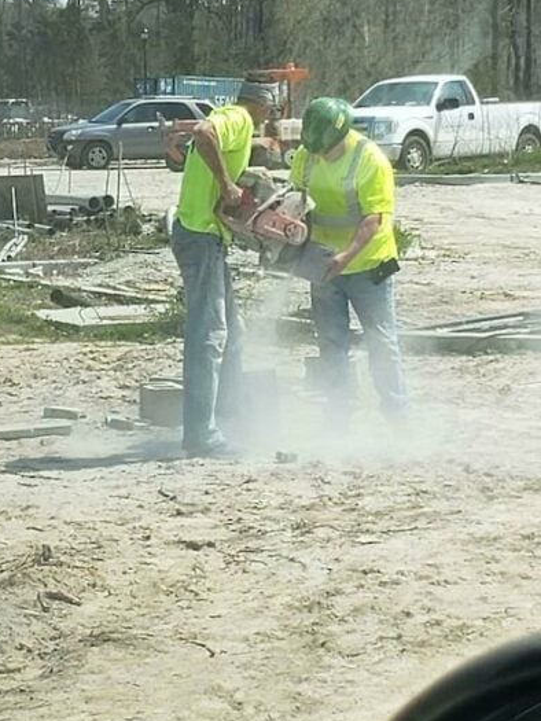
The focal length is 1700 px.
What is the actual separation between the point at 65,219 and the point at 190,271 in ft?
47.3

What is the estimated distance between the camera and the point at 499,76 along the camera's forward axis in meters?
63.0

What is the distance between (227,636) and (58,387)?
551cm

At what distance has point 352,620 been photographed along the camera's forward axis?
5884mm

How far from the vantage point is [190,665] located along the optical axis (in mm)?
5515

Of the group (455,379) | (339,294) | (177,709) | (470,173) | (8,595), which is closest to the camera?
(177,709)

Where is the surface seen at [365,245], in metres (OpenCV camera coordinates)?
(0.49, -0.59, 8.63)

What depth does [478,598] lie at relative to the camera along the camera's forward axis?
19.9 feet

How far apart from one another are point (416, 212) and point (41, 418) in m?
15.3

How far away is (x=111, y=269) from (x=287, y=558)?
11891mm

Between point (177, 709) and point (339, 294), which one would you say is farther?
point (339, 294)

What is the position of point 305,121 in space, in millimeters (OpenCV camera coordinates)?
(177, -1208, 8578)

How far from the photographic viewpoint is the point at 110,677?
17.8 ft

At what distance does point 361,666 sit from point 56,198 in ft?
61.7

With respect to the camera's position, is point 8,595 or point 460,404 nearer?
point 8,595

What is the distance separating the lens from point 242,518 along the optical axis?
7382mm

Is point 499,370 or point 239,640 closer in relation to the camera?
point 239,640

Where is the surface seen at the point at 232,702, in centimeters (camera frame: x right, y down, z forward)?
(-11, 104, 518)

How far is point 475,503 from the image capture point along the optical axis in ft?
24.8

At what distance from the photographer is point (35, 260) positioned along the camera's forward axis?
64.4ft

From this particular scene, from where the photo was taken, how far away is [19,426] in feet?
31.1

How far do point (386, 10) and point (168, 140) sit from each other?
166 feet

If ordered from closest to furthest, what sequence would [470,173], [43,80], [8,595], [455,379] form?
[8,595] < [455,379] < [470,173] < [43,80]
